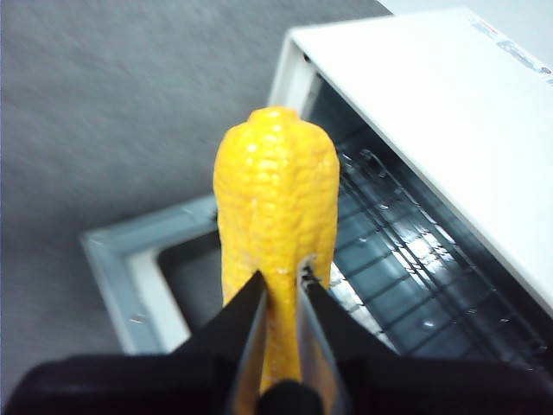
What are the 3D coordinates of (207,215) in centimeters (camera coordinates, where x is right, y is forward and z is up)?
(-6.9, 35.4, -0.9)

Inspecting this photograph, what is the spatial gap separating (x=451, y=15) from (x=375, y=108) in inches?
7.42

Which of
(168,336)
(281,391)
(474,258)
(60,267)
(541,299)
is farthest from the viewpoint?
(474,258)

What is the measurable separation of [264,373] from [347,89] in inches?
7.09

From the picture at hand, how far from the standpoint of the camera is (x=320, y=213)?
126mm

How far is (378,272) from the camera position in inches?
15.17

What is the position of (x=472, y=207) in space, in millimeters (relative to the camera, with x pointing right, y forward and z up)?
(99, 206, -1)

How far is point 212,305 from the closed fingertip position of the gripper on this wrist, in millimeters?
232

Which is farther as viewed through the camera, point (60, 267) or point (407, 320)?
point (407, 320)

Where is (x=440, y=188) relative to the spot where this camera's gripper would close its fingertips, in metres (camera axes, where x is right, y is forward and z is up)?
(0.086, 0.081, 0.035)

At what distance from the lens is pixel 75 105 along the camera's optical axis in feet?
1.468

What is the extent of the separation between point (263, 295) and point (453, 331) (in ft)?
1.073

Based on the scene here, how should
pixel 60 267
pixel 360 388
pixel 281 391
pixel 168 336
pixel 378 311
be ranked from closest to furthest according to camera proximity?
pixel 360 388, pixel 281 391, pixel 168 336, pixel 60 267, pixel 378 311

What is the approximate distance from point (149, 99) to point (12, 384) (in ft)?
1.091

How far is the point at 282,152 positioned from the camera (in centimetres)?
11.5

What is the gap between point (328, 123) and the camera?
1.135 feet

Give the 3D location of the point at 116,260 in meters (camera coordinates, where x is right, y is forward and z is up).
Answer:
(-0.133, 0.311, -0.043)

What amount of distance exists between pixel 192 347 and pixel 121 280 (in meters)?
0.249

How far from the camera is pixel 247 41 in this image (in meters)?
0.616

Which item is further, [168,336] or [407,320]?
[407,320]

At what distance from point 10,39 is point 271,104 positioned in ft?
1.287

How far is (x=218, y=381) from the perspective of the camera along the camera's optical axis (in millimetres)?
66

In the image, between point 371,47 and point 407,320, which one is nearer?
point 371,47

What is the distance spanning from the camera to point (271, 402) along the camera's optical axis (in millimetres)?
107

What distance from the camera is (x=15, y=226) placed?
346 millimetres

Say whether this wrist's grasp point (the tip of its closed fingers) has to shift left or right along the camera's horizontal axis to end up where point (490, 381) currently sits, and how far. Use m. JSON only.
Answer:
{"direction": "right", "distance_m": 0.029}

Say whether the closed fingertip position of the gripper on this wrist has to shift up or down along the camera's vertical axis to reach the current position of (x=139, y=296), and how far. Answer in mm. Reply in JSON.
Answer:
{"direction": "down", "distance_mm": 43}
